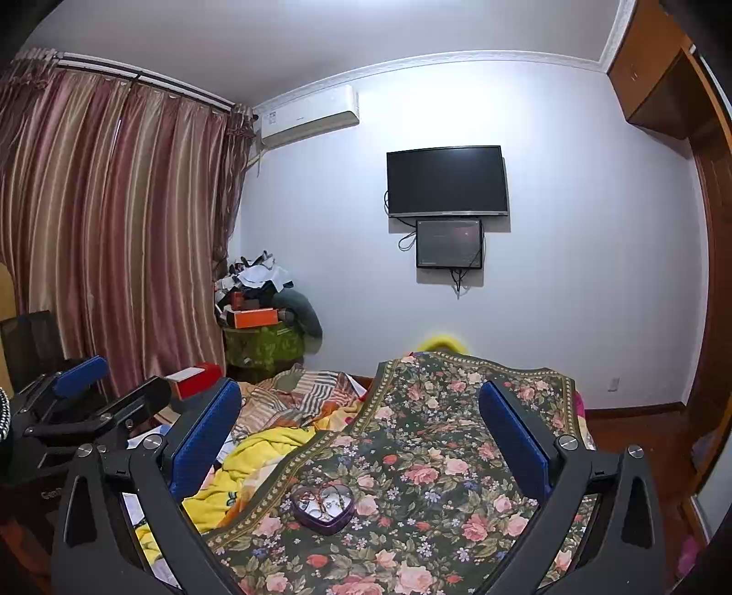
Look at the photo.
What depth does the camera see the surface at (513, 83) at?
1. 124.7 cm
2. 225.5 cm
1. 124.7 cm
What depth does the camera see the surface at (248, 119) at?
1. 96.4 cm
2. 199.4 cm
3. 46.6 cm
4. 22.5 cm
2. 199.4 cm
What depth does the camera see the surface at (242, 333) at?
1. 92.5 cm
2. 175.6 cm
2. 175.6 cm
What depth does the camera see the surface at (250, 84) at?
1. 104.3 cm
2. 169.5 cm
2. 169.5 cm
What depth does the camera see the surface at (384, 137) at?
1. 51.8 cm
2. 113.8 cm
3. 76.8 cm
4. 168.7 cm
4. 168.7 cm
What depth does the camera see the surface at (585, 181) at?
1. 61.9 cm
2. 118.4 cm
2. 118.4 cm
